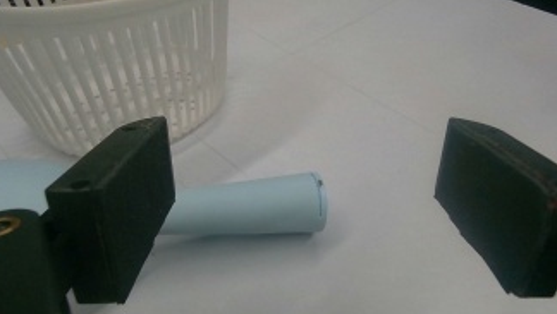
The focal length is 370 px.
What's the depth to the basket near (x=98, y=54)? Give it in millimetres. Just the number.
175
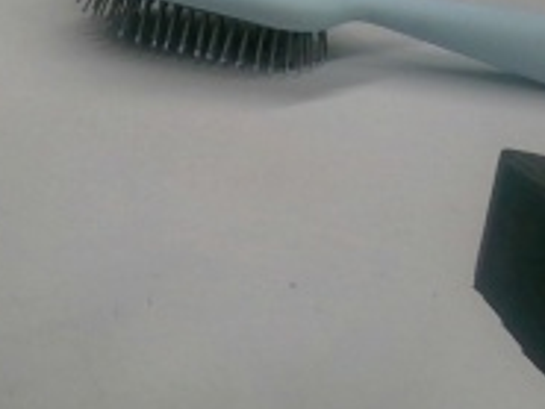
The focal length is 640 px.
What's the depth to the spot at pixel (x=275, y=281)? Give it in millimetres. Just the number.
190
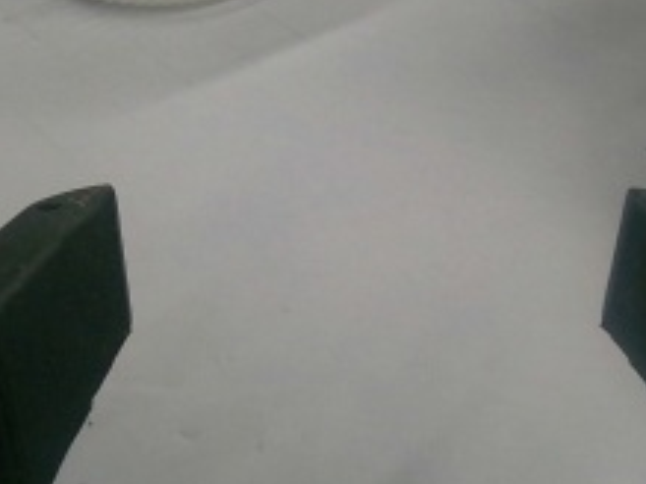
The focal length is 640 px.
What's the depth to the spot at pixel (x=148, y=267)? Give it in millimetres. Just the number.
197
